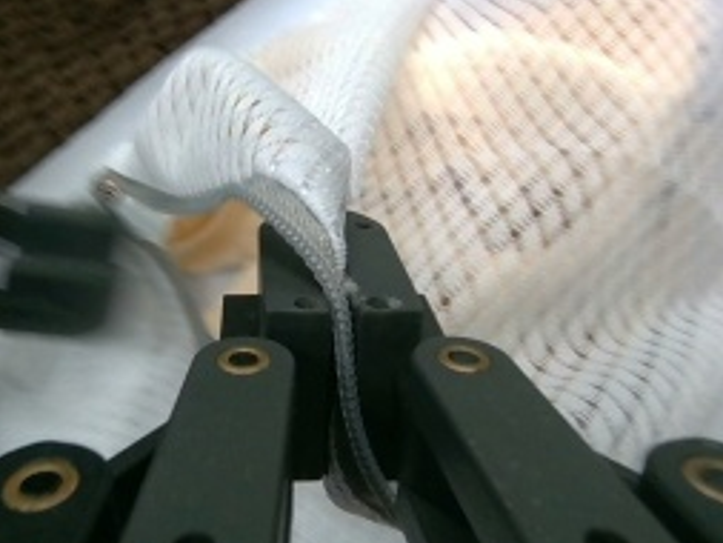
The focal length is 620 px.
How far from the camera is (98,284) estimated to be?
176 millimetres

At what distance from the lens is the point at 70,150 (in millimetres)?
342

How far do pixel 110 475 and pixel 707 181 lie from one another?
164mm

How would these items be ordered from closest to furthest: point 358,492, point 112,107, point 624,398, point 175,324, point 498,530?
point 498,530 < point 358,492 < point 624,398 < point 175,324 < point 112,107

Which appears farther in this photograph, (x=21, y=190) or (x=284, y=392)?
(x=21, y=190)

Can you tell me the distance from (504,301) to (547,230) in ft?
0.068

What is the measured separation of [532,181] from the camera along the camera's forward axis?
162 mm

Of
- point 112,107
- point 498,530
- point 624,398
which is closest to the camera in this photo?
point 498,530

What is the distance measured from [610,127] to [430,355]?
118 millimetres

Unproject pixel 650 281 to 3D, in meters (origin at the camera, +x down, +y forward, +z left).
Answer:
(0.002, 0.164, -0.071)

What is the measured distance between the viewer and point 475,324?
0.149m

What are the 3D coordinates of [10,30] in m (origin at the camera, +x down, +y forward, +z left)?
(-0.125, 0.295, 0.182)

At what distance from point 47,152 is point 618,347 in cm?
31.1

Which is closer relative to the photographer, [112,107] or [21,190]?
[21,190]

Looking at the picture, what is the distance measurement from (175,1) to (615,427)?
14.64 inches

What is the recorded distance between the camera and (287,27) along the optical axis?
0.409 meters

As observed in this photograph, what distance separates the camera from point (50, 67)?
0.323 meters

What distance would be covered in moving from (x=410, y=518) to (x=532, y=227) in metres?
0.094

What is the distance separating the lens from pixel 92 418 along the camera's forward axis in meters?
0.208

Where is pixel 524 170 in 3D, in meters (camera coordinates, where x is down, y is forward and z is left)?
(-0.026, 0.165, -0.041)

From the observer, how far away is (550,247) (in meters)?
0.154

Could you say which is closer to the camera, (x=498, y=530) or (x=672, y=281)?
(x=498, y=530)

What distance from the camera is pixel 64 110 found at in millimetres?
338
